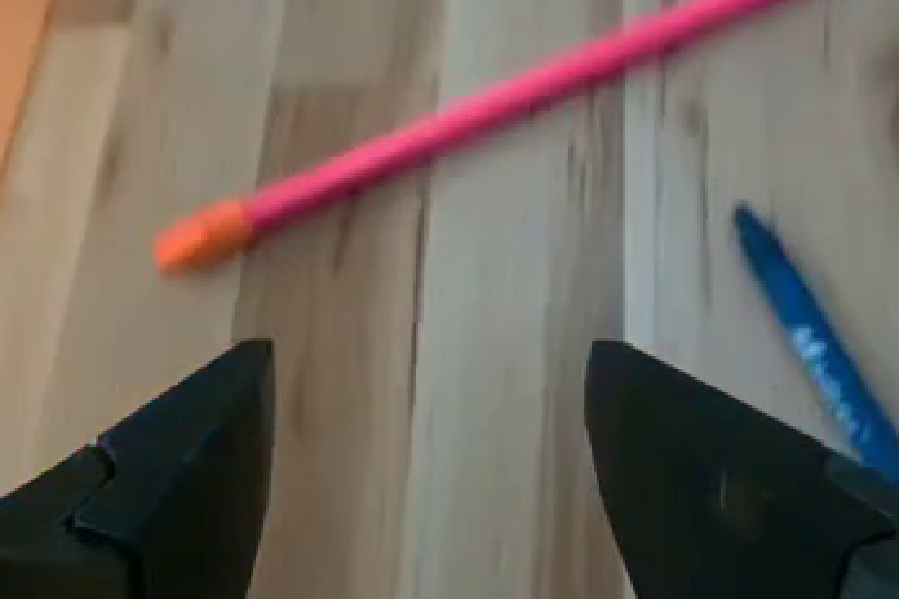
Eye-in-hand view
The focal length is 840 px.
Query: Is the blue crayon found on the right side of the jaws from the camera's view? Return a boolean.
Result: true
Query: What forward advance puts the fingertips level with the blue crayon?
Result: 5.0 centimetres
